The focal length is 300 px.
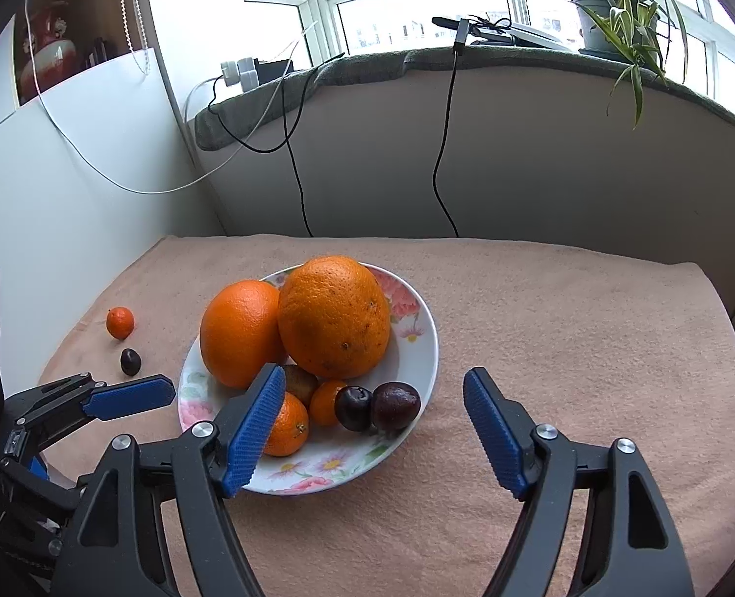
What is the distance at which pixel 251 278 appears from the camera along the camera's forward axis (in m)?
0.312

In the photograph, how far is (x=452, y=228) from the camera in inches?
16.43

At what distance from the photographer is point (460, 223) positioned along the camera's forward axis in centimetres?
40.7

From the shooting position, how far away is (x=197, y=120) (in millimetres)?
432

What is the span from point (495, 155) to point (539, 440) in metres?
0.357

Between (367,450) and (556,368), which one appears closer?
(367,450)

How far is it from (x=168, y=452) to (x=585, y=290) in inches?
11.00

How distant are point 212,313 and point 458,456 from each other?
0.554ft

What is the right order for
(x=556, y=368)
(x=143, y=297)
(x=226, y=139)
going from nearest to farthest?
(x=556, y=368) < (x=143, y=297) < (x=226, y=139)

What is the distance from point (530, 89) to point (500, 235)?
21.2cm

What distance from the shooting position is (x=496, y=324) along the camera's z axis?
20.3cm

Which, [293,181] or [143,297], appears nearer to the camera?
[143,297]

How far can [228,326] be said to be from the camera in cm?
16.6

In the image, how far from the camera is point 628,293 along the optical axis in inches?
7.40

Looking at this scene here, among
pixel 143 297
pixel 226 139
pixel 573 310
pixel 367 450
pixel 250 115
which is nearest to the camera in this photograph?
pixel 367 450

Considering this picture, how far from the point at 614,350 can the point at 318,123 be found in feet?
1.427

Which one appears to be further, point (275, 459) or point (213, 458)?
point (275, 459)

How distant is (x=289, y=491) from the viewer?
118mm

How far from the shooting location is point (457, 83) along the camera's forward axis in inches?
11.11

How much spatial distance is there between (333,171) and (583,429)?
0.432 metres

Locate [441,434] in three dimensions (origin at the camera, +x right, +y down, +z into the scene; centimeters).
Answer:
(4.2, 7.8, 15.6)

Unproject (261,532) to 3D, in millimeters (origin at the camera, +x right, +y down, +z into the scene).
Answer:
(-60, 132, 124)

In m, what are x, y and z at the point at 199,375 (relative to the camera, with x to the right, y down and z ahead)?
(-0.123, 0.057, 0.192)
